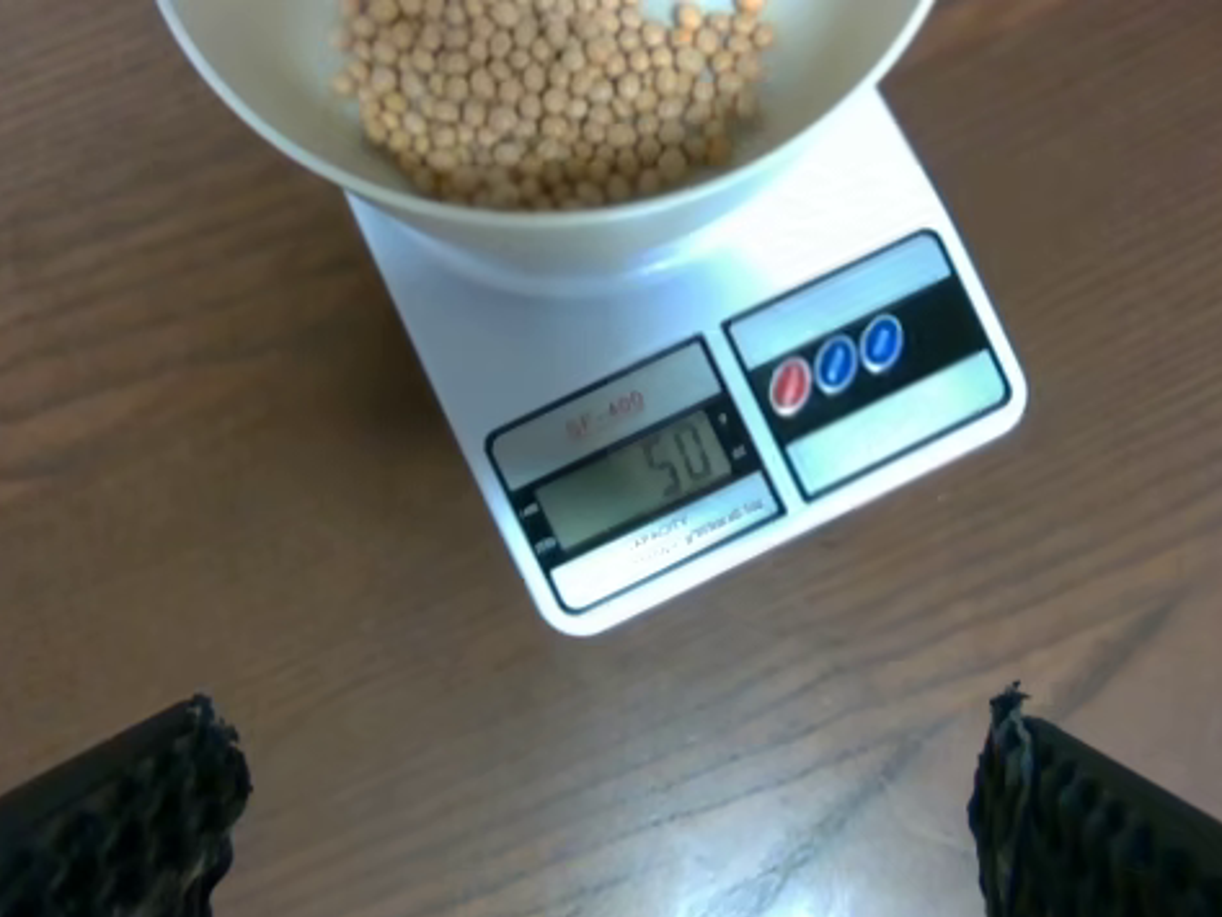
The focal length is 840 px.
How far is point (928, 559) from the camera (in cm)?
24.6
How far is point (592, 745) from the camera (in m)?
0.240
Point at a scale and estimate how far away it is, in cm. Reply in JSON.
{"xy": [706, 399], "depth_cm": 23.3}
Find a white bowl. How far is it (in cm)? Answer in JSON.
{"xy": [254, 42], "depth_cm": 19.0}
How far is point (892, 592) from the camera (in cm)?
24.4
